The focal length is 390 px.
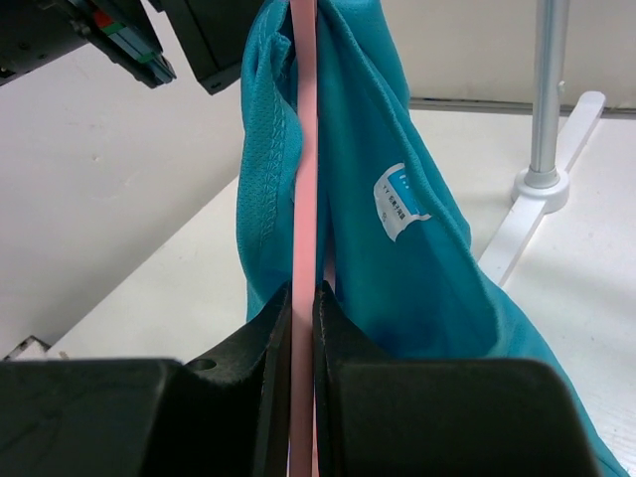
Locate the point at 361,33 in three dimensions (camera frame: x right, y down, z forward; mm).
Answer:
(14, -73, 137)

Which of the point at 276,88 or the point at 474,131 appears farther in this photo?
the point at 474,131

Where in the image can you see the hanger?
[302,179]

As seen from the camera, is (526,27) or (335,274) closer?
(335,274)

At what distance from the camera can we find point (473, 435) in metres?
0.030

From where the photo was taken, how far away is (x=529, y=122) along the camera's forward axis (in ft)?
1.841

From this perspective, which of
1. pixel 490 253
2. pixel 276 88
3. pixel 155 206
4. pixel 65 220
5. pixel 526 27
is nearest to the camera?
pixel 276 88

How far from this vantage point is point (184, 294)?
1.892ft

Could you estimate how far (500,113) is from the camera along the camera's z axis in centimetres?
60.3

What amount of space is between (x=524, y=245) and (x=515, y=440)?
0.430 metres

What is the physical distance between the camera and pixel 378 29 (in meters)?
0.139

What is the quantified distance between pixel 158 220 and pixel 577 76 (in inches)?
27.93

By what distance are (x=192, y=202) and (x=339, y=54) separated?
0.680m

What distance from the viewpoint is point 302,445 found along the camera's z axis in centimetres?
10.4

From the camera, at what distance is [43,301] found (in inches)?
25.37

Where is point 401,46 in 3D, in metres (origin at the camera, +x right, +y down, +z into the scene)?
(0.142, -0.338, 0.675)

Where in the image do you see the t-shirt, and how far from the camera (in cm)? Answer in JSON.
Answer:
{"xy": [397, 268], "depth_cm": 15.5}

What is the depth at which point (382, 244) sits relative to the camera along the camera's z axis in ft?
0.503

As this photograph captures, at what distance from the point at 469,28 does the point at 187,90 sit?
47.7cm
